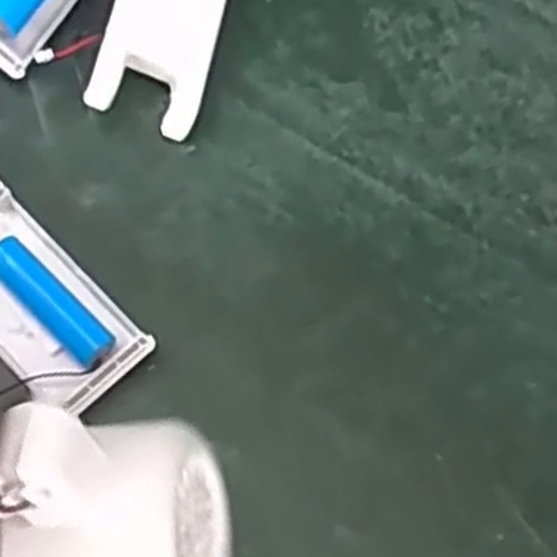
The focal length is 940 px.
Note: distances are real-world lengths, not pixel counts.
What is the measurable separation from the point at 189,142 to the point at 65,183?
0.155 ft

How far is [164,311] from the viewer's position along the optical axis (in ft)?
1.052

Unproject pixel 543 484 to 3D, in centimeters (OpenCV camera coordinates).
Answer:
(8.6, 6.7, 31.6)

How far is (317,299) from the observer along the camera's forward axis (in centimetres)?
32.9

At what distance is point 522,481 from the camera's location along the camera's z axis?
31.5cm

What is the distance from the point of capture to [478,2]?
1.235ft

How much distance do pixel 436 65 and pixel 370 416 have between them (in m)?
0.140

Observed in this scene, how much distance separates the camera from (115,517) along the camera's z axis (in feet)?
0.772

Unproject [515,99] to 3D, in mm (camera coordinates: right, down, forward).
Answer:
(89, -68, 363)

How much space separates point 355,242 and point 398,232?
16mm

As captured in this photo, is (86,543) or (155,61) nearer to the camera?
(86,543)

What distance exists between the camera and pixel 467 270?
339mm

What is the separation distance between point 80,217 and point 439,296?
130 mm

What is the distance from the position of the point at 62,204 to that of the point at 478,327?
0.152 m

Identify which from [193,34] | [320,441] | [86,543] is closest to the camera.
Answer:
[86,543]

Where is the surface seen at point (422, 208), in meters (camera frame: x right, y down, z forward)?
(0.052, -0.025, 0.345)

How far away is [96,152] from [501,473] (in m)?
0.178

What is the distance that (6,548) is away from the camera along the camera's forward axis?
23.4 centimetres

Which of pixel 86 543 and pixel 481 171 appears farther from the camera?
pixel 481 171

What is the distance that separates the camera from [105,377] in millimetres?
300

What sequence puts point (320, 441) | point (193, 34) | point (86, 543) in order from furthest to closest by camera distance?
1. point (193, 34)
2. point (320, 441)
3. point (86, 543)

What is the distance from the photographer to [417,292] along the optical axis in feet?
1.096

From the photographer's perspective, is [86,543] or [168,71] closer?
[86,543]
